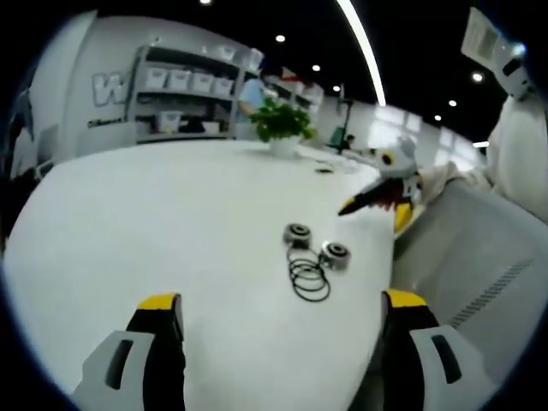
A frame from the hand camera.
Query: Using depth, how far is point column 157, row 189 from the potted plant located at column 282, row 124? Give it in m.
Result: 0.683 m
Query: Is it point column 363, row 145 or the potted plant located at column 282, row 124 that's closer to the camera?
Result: the potted plant located at column 282, row 124
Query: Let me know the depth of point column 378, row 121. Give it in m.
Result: 3.779 m
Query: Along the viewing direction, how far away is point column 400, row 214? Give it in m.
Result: 0.236 m
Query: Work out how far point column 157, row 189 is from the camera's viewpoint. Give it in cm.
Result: 32.6 cm
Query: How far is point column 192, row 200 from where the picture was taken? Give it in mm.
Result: 312 mm
